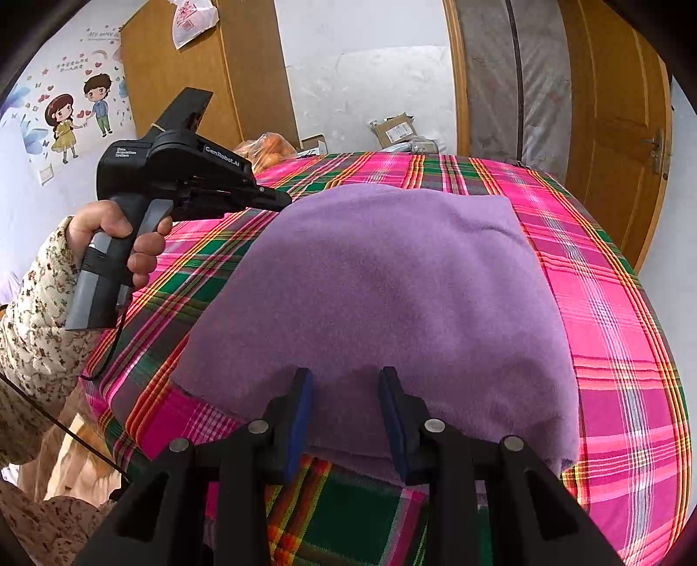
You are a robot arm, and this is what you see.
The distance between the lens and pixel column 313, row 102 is 126 cm.
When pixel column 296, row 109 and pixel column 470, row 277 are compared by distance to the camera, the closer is pixel column 470, row 277.
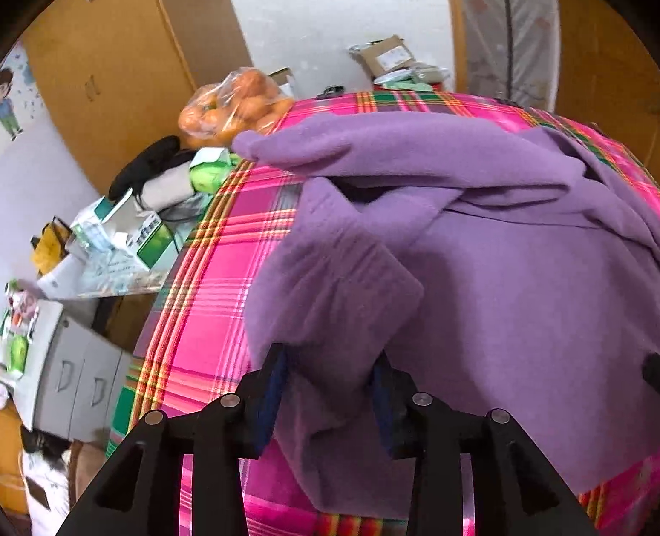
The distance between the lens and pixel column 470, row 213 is 17 cm.
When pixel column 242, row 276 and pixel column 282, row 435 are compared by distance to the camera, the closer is pixel column 282, row 435.
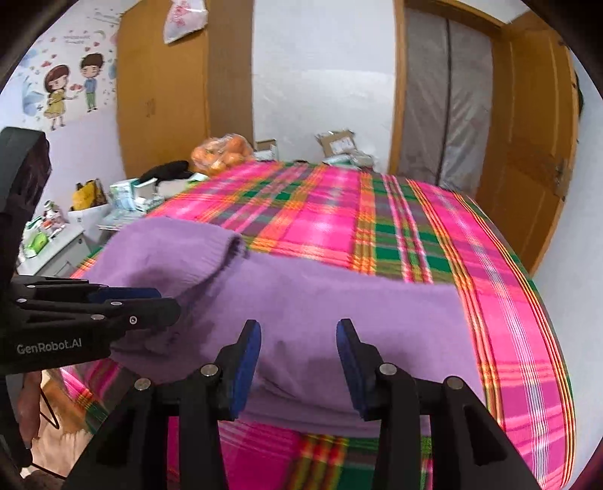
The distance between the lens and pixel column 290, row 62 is 112 cm.
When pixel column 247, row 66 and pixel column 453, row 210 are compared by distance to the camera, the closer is pixel column 453, row 210.
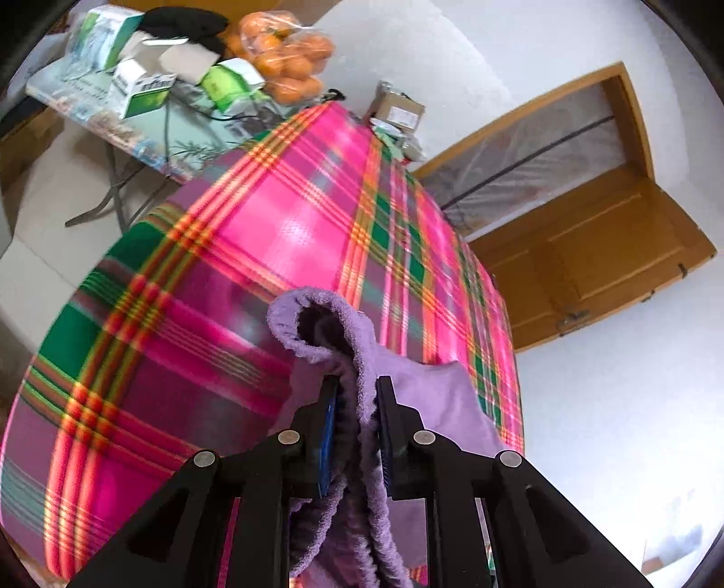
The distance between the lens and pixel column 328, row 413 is 9 cm.
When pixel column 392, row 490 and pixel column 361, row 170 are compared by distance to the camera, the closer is pixel column 392, row 490.
